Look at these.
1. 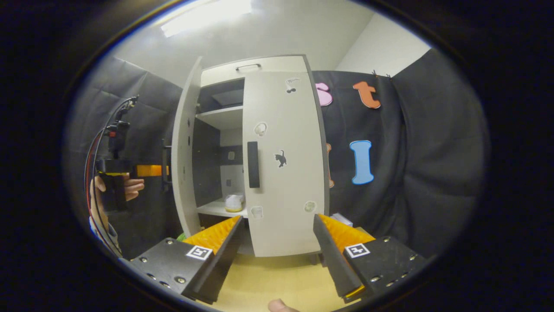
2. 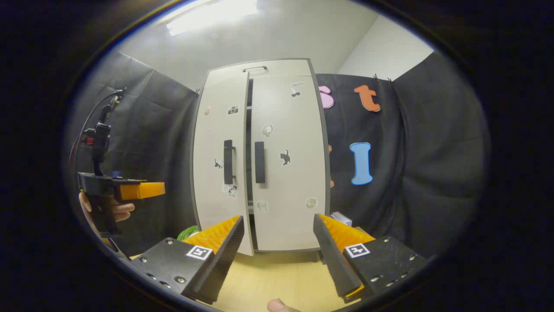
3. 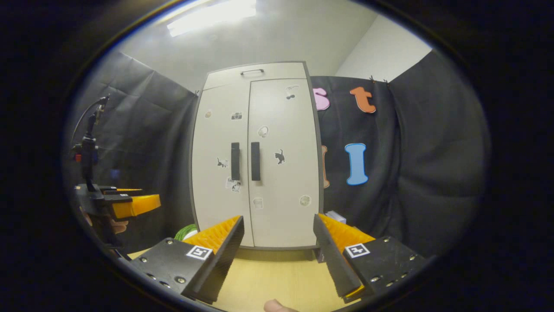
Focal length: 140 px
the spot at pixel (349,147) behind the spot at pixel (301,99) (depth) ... 0.38m
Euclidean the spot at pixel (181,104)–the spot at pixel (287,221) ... 1.30m
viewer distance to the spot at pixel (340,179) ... 0.90m
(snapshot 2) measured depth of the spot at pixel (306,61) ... 0.54m
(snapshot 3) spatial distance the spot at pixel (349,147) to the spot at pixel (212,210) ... 0.94m
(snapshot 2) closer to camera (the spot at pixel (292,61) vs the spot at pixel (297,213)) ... the spot at pixel (297,213)
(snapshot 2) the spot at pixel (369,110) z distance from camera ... 0.85m
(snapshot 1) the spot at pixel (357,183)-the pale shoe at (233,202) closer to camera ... the pale shoe at (233,202)
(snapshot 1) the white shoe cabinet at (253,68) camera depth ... 0.52m
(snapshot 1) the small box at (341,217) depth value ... 0.57m
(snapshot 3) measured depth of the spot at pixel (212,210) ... 0.48m
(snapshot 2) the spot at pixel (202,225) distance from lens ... 0.45m
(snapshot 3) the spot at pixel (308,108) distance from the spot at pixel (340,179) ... 0.64m
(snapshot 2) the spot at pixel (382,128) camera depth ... 0.83m
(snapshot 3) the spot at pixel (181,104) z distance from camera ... 0.94m
